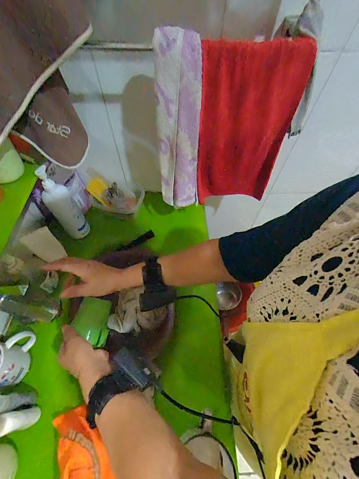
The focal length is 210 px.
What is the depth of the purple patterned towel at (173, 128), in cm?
43.9
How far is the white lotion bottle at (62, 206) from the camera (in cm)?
53.8
